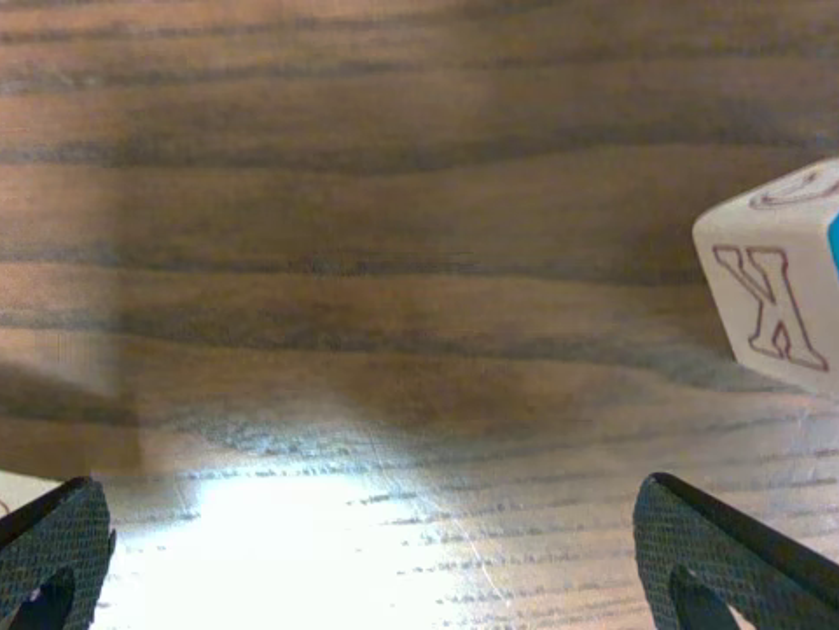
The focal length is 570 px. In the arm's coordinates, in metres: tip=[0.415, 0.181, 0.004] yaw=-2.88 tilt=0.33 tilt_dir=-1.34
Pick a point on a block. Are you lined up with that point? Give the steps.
Block: at (813, 244)
Spot straight below the gripper: (362, 488)
Gap right in the image ≈ 0.060 m
Gap up in the image ≈ 0.046 m
Image right, in the arm's axes = (cos(yaw), sin(yaw)) = (cos(-2.88), sin(-2.88)) = (-0.966, -0.259)
Image up, in the arm's axes = (-sin(yaw), cos(yaw)) = (0.259, -0.966)
Move = gap right × image right + gap up × image up = 0.060 × (-0.966, -0.259) + 0.046 × (0.259, -0.966) = (-0.046, -0.060) m
Target = tip + move = (0.415, 0.181) + (-0.046, -0.060) = (0.369, 0.121) m
Distance to move = √((-0.046)² + (-0.060)²) = 0.076 m
Lined up (within 0.02 m)? 0.076 ≥ 0.02, so no
